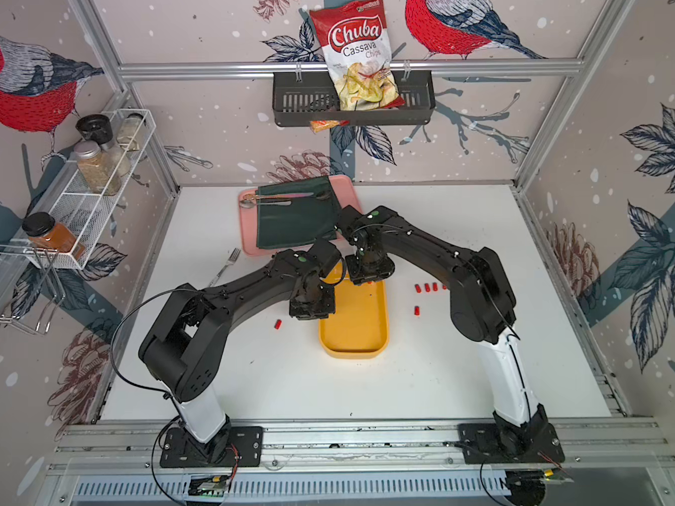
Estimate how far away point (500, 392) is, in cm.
63.7
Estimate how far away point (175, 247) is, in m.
1.080
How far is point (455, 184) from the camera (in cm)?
126.1
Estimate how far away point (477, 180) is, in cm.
127.6
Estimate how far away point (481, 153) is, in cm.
122.3
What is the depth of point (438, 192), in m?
1.212
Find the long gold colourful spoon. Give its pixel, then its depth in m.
(249, 195), 1.207 m
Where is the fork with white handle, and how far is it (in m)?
(233, 257), 1.052 m
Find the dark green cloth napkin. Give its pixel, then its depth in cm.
(275, 223), 112.2 cm
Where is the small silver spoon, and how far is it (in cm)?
(245, 203), 116.6 cm
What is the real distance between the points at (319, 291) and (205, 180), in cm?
70.4
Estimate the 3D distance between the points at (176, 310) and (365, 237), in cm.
36.9
